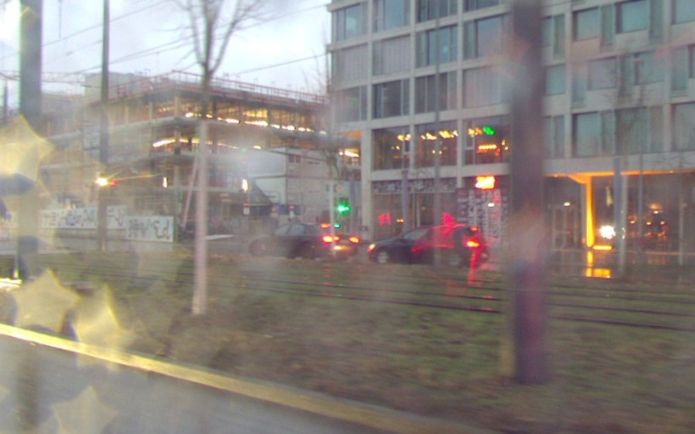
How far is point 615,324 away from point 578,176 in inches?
1321

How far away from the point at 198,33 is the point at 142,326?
377 cm

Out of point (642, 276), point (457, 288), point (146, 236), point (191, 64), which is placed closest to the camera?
point (191, 64)

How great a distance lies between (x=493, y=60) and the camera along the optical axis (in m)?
47.6

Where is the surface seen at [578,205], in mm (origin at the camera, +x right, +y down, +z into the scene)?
(13470, -638, 43271)

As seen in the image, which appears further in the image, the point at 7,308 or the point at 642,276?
the point at 642,276

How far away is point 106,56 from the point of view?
3652 centimetres

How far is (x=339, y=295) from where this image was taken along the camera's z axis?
44.6 feet

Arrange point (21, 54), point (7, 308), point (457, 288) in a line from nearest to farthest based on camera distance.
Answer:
point (7, 308), point (21, 54), point (457, 288)

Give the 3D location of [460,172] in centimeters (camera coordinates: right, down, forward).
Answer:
(748, -280, 4932)

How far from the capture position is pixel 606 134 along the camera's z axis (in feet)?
130

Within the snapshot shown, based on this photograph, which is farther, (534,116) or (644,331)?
(534,116)

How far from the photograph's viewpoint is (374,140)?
55.8 meters

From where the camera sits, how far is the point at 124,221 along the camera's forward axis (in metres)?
69.4

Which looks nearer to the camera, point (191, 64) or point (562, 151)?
point (191, 64)

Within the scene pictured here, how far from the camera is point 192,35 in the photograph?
10.2 metres

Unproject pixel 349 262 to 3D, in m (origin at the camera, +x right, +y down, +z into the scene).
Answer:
(0.14, 1.41, 24.41)

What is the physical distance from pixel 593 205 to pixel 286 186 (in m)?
38.5

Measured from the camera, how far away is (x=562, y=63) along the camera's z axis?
41.6 meters

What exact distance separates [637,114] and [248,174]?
64791 mm

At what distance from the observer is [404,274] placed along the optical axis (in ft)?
64.7

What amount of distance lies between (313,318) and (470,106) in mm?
40004

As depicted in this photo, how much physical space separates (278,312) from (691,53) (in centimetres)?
3223
